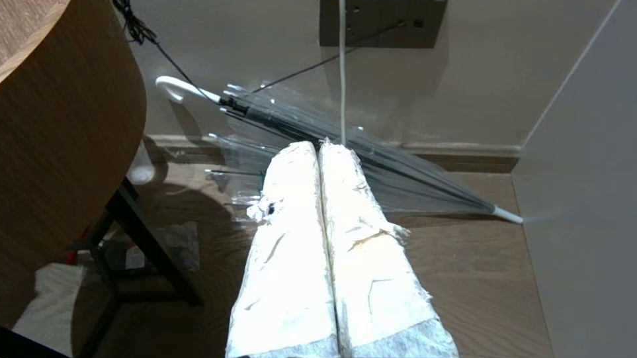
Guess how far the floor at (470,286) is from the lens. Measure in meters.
~0.798 meters.

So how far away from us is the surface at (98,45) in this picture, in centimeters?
~32.0 centimeters.

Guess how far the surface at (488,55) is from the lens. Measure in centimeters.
~68.8 centimeters.

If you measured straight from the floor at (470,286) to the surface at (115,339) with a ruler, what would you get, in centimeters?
~65.2 centimeters.

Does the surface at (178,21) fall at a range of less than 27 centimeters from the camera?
No.

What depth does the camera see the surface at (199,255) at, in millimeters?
~826 millimeters.

